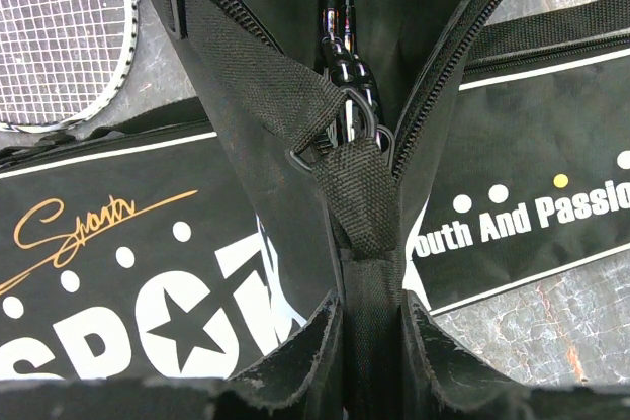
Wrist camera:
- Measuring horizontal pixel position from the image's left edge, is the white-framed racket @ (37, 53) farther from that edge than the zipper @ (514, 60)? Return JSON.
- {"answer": "no"}
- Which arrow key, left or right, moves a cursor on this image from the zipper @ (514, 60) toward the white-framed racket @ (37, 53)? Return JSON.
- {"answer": "left"}
